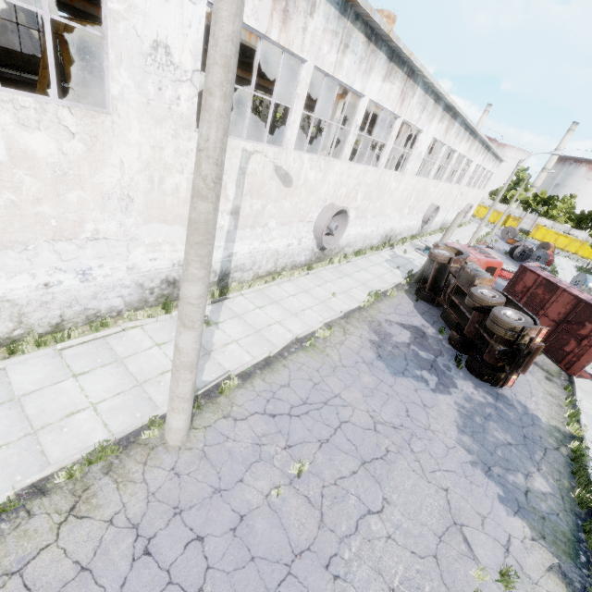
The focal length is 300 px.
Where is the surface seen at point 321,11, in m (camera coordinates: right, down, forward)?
(0.75, -8.44, 8.78)

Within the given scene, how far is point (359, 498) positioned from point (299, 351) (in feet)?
14.8

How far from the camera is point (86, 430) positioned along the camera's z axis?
5.98m

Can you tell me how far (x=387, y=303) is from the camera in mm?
14805

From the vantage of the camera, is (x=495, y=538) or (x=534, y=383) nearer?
(x=495, y=538)

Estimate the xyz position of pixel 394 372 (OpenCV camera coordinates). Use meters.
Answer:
(3.43, 2.66, 10.31)

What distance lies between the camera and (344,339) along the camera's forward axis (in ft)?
36.7

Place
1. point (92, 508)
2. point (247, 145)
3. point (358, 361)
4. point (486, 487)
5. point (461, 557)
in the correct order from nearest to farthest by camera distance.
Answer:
point (92, 508) < point (461, 557) < point (486, 487) < point (247, 145) < point (358, 361)

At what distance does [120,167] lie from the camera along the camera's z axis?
6941 millimetres

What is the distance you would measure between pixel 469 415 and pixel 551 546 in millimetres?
3370

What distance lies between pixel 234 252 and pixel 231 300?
5.92ft

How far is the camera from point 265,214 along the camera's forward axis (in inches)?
451

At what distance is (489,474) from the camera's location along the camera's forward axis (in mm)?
7758

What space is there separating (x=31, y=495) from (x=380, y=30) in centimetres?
1594

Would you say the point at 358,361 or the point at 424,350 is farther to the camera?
the point at 424,350

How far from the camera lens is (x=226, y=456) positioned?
6.30m

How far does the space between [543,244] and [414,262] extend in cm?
3144

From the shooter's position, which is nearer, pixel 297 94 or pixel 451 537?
pixel 451 537

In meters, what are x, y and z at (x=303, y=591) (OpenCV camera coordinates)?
(0.13, 4.81, 4.82)

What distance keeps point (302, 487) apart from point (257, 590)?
1.77m

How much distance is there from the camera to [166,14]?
6.13 metres

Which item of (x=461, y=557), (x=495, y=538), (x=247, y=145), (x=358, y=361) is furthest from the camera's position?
(x=358, y=361)

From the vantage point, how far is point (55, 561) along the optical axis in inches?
171
